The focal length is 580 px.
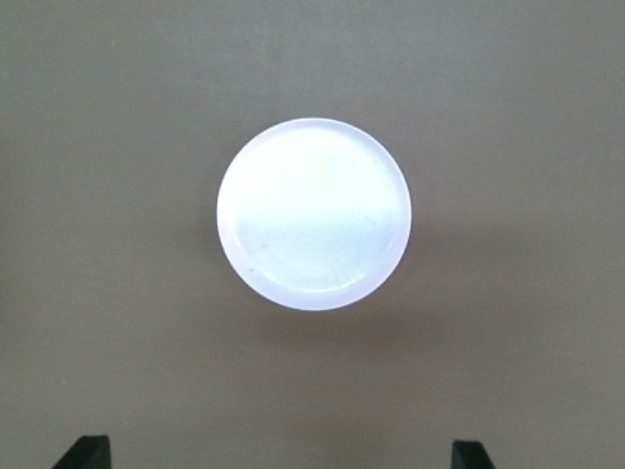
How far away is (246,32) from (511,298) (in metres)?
0.365

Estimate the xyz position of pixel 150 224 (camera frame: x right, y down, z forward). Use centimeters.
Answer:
(-16.1, -1.0, 58.1)

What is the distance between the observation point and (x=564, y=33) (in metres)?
0.529

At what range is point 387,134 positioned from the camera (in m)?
0.553

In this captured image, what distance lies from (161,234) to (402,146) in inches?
9.96

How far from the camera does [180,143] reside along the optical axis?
0.565 metres

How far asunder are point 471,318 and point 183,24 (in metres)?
0.398

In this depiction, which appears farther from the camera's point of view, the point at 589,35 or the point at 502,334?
the point at 502,334

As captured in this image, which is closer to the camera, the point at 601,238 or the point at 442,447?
the point at 601,238

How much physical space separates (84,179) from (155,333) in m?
0.171

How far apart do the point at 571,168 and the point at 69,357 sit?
1.781 feet

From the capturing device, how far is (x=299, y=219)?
0.565 m

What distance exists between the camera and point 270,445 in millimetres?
618

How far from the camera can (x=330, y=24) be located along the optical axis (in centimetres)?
53.8

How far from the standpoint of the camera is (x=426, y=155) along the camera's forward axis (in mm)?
555

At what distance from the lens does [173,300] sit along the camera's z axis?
59.4cm

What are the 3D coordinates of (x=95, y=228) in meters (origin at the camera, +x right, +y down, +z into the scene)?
(-0.218, -0.006, 0.584)

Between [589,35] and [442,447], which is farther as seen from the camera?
[442,447]

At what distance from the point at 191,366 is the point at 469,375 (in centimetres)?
28.9

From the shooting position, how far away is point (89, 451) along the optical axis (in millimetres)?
138

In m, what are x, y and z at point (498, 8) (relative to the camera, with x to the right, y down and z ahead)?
(0.170, -0.207, 0.528)
